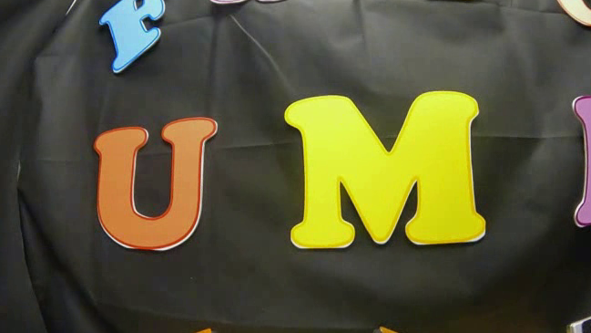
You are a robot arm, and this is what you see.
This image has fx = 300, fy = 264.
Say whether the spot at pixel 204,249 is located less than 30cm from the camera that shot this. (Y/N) N
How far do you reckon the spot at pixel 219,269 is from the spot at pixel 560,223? 64.5cm
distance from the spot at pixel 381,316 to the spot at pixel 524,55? 63.3cm
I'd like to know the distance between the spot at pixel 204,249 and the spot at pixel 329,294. 22.7cm
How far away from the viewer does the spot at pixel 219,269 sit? 45.4cm
